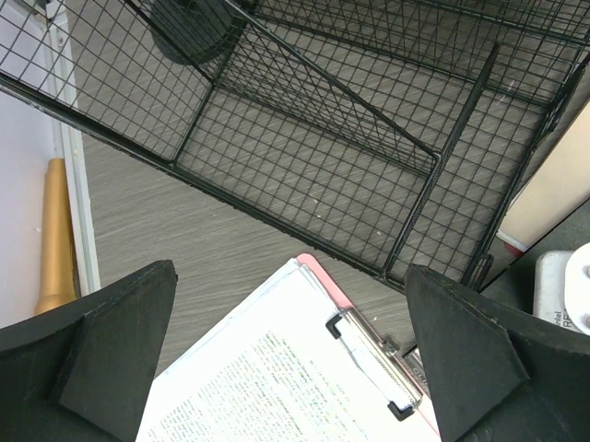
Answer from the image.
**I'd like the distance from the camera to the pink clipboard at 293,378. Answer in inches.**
13.5 in

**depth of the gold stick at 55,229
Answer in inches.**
17.9 in

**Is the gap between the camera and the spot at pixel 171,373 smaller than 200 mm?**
no

